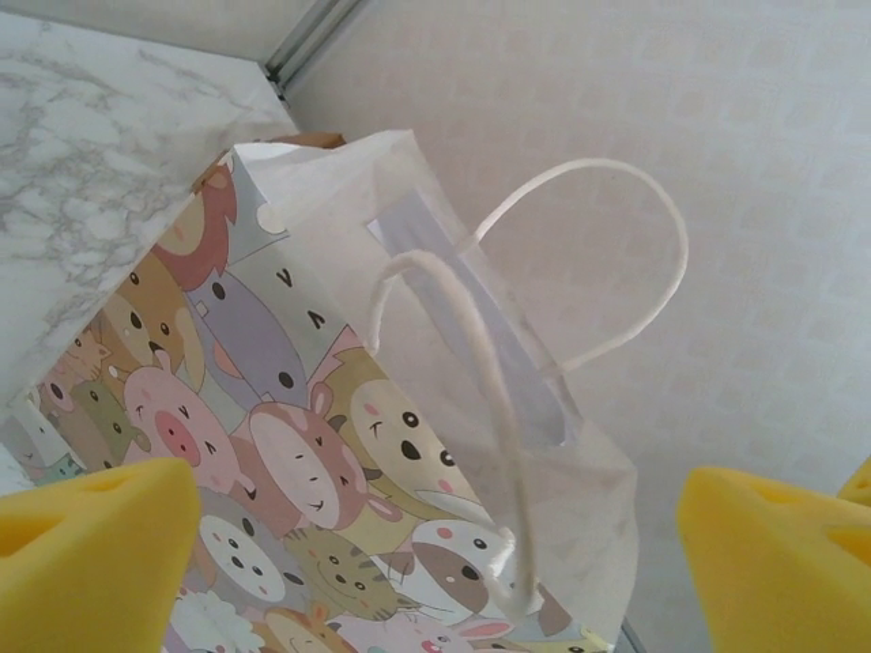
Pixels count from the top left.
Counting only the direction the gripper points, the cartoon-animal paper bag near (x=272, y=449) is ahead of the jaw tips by 7.5 cm.
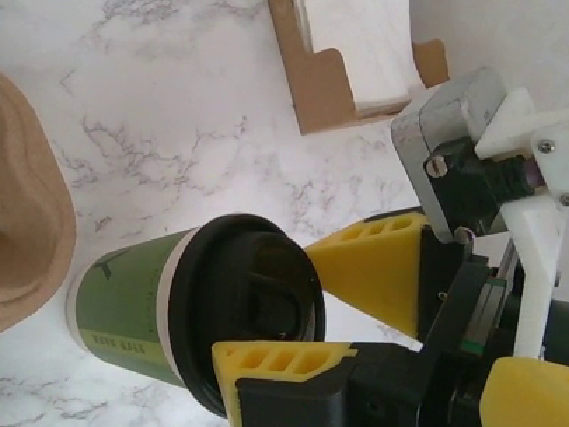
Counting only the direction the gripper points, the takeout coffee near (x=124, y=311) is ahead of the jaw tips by 12.6 cm.
